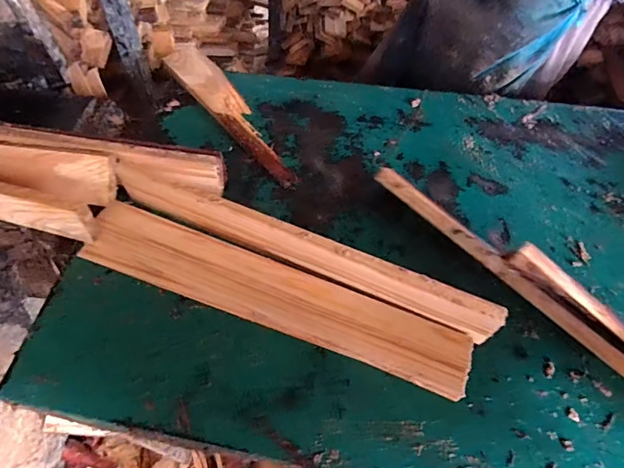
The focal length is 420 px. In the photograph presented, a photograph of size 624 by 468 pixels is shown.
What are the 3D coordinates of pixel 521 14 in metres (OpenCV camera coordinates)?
(0.350, -0.370, 0.743)

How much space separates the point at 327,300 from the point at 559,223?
0.38 m

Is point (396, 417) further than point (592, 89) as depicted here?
No

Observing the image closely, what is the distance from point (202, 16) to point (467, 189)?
919 mm

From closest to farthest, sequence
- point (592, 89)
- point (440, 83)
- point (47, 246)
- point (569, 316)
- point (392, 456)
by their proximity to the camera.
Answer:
point (392, 456) → point (569, 316) → point (47, 246) → point (440, 83) → point (592, 89)

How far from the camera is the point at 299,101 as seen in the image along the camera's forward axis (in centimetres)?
77.5

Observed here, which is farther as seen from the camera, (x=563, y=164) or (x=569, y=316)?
(x=563, y=164)

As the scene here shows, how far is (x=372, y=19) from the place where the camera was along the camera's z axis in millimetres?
1417

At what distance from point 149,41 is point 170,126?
1.188ft

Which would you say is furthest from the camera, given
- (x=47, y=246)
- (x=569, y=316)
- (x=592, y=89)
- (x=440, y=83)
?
(x=592, y=89)

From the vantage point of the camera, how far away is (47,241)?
0.59m

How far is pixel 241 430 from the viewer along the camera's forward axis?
461 millimetres

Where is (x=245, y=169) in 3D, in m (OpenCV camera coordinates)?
(-0.108, -0.103, 0.675)

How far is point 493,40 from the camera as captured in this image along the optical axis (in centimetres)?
80.0

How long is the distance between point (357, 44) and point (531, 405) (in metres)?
1.25

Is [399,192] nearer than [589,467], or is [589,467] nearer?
[589,467]

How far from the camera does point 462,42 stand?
845 millimetres

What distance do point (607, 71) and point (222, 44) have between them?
1.23m

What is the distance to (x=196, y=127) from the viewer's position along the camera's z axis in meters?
0.74

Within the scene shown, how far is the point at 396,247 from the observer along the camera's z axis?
611 millimetres

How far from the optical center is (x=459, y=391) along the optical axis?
481 millimetres

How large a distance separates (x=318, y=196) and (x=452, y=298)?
0.846 ft

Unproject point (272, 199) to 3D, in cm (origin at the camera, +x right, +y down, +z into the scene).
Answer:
(-6.1, -5.2, 64.2)
